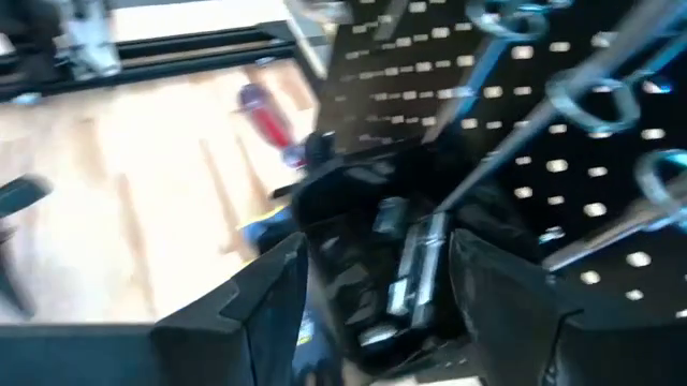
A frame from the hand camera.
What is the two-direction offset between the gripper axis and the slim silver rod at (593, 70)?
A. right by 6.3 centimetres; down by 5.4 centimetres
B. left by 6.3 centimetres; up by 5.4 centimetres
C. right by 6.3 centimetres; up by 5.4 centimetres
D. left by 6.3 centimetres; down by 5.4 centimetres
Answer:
C.
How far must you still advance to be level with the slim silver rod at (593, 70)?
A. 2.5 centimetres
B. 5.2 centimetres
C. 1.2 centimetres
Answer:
C.
